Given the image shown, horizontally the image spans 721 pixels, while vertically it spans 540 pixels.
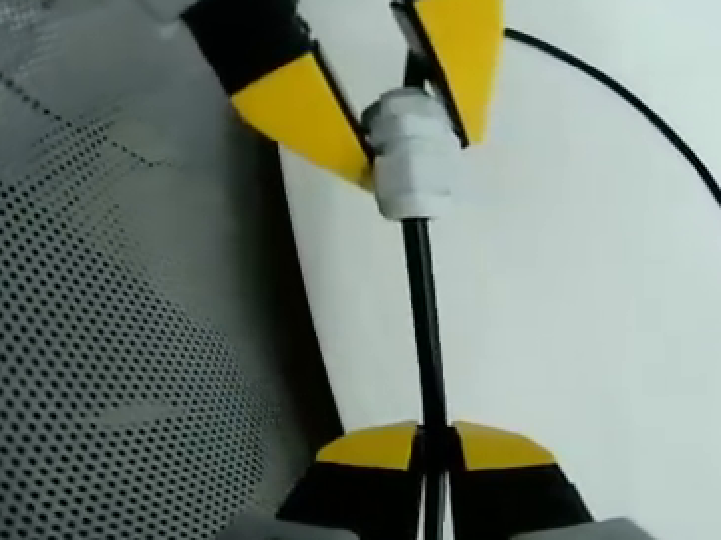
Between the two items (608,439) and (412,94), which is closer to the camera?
(412,94)

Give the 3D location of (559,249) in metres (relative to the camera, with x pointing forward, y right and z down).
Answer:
(0.194, 0.099, -0.010)

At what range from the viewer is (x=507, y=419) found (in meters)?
0.169

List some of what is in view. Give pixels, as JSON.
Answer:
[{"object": "black cable", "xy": [422, 326]}]

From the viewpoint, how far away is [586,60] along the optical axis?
24.0 cm

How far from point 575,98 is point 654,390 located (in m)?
0.186

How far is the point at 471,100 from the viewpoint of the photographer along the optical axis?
9.3 cm

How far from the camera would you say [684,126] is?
0.227 m

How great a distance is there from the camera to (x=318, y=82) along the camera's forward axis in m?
0.083

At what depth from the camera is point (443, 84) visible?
0.091m

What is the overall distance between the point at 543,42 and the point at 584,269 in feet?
0.555

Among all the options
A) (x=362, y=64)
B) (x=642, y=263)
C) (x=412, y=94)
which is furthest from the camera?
(x=362, y=64)

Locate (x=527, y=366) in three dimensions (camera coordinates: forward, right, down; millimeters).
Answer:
(176, 74, 45)

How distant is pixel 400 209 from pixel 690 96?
0.316 m

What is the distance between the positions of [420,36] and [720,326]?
23.8cm

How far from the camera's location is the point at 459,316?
18.3cm

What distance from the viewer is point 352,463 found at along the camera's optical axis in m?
0.087

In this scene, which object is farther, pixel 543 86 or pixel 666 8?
pixel 666 8
